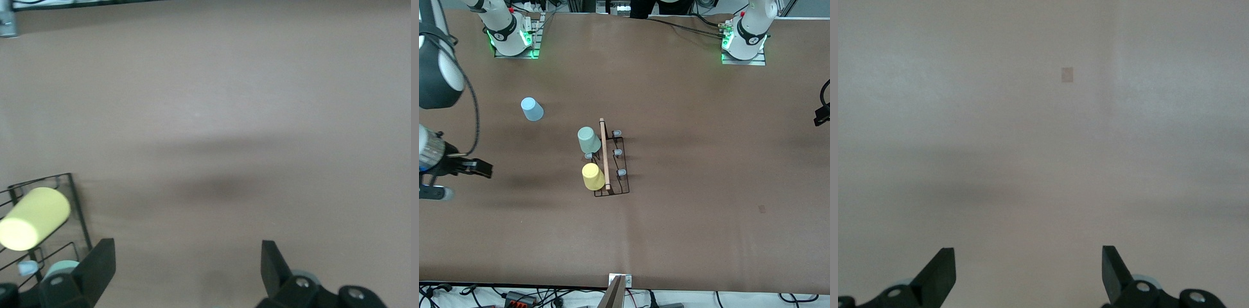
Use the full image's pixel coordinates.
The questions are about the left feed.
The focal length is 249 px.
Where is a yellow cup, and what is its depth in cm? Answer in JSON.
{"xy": [34, 219], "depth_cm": 36.3}
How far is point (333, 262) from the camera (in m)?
0.49
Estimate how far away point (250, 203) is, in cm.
48.9
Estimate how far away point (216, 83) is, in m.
0.46
